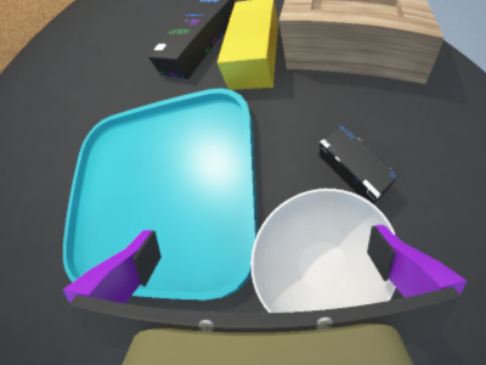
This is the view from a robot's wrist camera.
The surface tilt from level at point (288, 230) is 56°.
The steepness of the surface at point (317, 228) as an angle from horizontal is 45°.
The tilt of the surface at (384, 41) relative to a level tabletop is 90°.
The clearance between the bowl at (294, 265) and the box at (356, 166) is 1.9 cm.
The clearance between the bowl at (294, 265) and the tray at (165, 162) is 1.5 cm.
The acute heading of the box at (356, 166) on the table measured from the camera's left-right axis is 54°.
